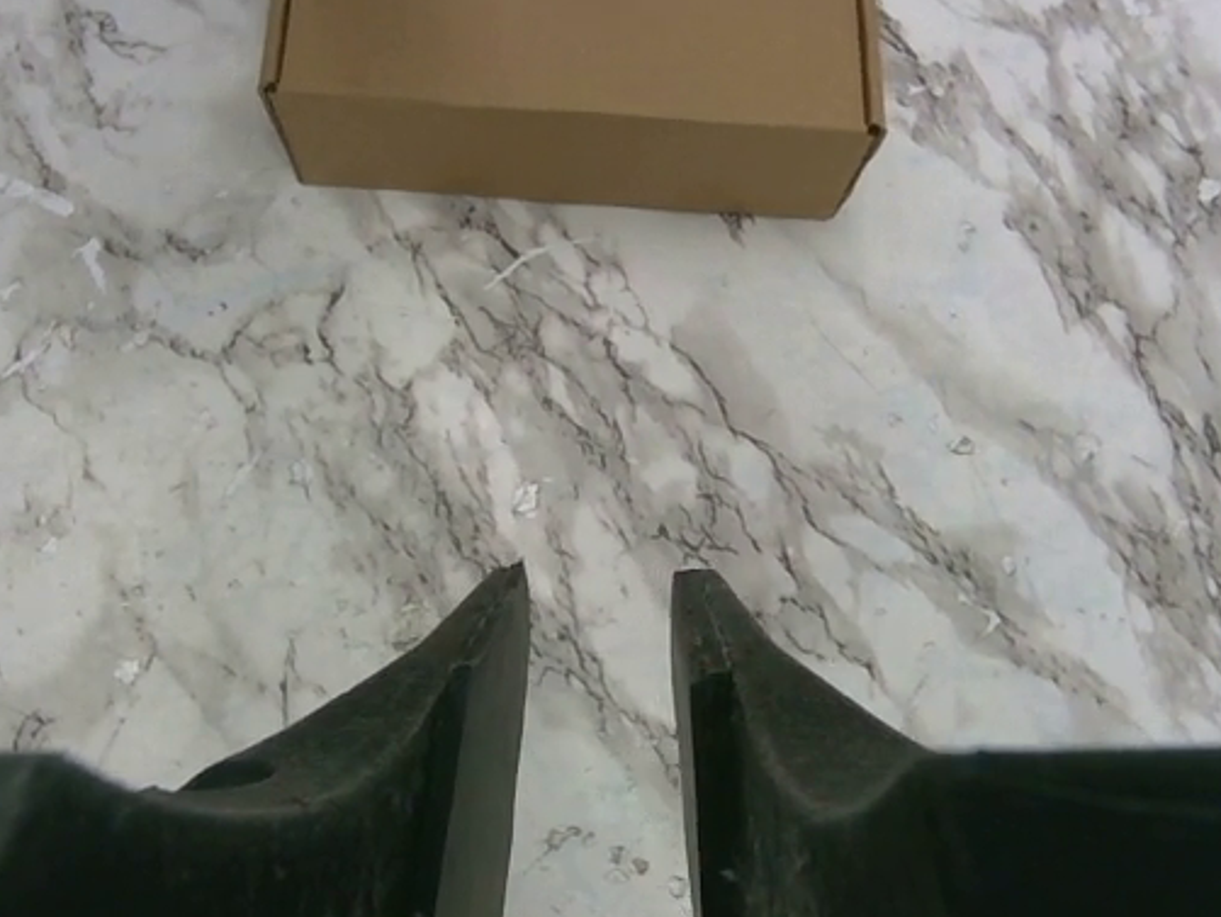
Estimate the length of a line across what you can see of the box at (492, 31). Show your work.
Real span ≈ 18.1 cm
Endpoints: (270, 18), (877, 56)
Span in the image = sqrt((877 - 270)^2 + (56 - 18)^2) = 608 px
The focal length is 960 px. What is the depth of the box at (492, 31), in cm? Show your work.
Distance = focal length * real span / span in the image = 960 * 18.1 / 608 = 28.6 cm
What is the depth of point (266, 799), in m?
0.063
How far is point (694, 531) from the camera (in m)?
0.301
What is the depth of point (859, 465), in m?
0.313
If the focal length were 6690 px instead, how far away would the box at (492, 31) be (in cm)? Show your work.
Distance = focal length * real span / span in the image = 6690 * 18.1 / 608 = 199.2 cm
